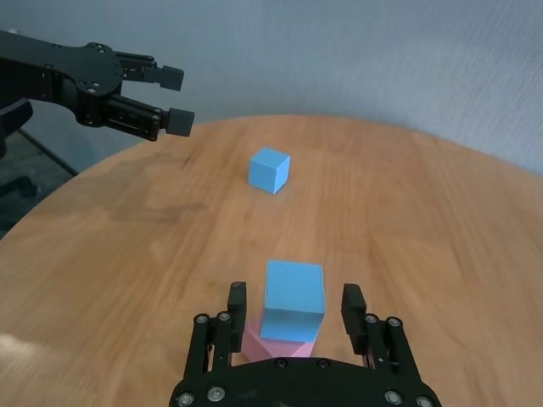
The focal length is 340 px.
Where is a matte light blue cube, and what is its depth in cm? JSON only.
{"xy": [294, 303], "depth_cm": 16.0}
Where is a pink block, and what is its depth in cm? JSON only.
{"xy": [257, 349], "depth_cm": 18.3}
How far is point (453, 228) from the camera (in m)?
0.318
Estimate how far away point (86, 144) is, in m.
1.191
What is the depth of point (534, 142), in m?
0.409
